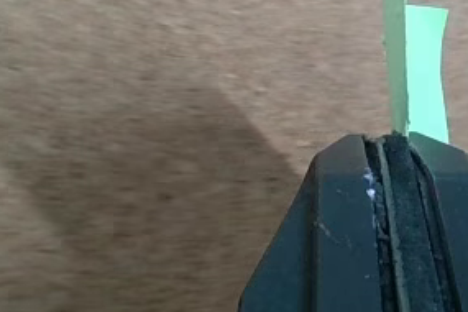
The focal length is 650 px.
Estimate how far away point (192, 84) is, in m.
0.14
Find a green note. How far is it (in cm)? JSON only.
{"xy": [416, 110], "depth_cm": 11.6}
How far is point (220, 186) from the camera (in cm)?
13.2
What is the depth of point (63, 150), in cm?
11.7
